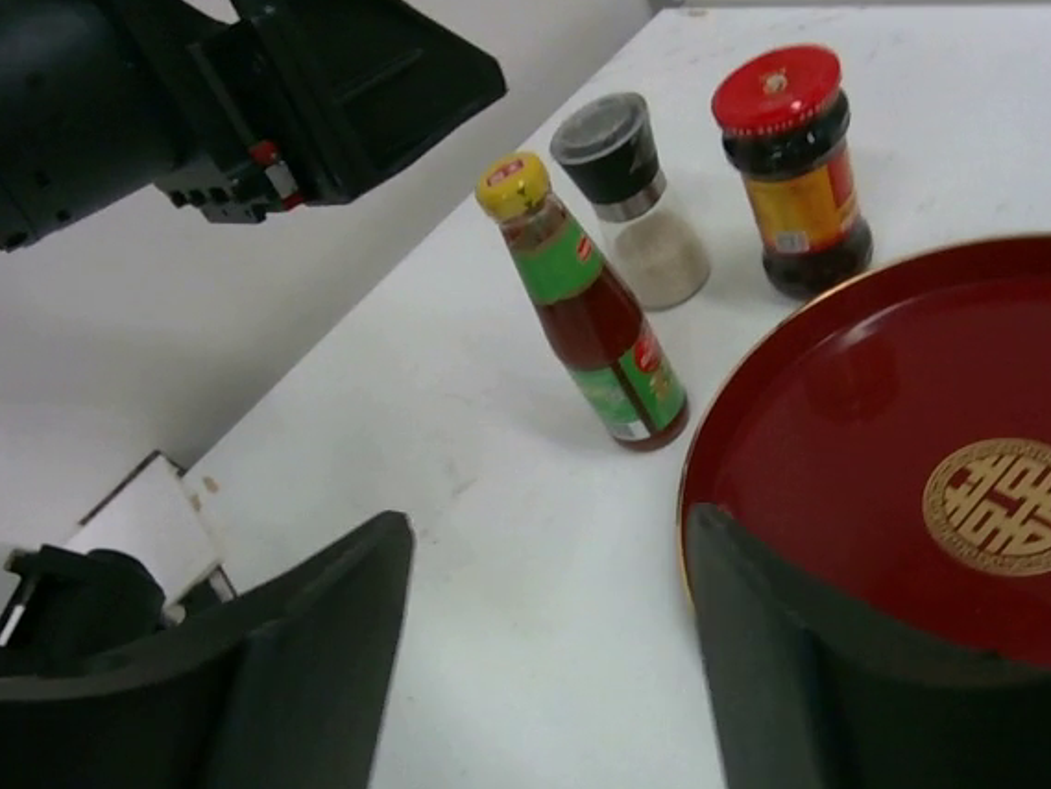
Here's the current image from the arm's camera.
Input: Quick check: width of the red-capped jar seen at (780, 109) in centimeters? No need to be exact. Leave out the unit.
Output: 5
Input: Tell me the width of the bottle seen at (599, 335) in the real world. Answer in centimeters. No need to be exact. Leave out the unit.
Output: 4
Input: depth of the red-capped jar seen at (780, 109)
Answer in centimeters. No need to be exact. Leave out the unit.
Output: 36
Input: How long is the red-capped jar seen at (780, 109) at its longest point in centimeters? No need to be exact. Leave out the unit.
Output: 13
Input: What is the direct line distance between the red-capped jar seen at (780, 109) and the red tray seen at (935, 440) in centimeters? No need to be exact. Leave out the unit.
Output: 18
